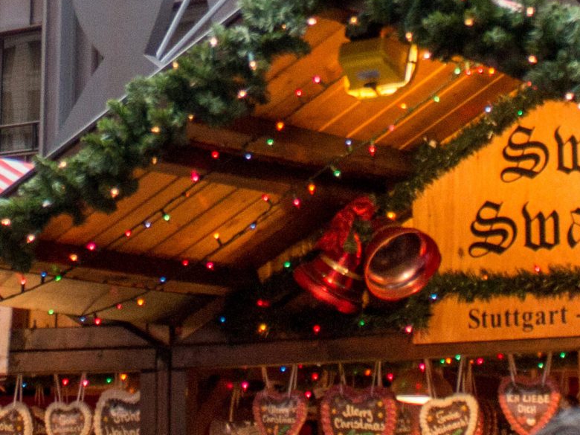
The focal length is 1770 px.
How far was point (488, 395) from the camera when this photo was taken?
10628mm

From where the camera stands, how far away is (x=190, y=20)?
24.7 metres

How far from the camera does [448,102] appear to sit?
9330 mm

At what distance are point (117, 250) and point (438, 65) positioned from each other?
2070 mm

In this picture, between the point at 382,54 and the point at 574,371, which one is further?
the point at 574,371

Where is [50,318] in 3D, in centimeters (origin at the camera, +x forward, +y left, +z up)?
(1107, 150, -63)

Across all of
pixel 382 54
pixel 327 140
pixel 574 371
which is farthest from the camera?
pixel 574 371

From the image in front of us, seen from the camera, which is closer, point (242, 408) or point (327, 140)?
point (327, 140)

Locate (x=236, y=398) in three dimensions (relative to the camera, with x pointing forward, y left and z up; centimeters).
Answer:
(1094, 33, -111)

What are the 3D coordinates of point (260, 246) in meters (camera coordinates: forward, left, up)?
(10.06, 0.17, -0.16)

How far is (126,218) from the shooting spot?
30.4 feet

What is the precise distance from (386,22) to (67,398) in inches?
195

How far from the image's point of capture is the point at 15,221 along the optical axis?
26.8 feet

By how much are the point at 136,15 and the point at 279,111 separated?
9.22ft

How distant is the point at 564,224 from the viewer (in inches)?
366

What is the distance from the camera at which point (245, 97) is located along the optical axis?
7809 millimetres

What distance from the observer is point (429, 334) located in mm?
9553

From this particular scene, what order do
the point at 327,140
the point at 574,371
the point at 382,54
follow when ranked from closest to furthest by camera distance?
the point at 382,54 → the point at 327,140 → the point at 574,371

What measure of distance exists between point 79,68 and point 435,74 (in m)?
18.3

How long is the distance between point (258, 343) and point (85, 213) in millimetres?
2201

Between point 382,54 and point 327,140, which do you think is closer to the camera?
point 382,54

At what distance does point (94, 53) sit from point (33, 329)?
1549 cm

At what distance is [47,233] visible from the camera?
8.88 metres
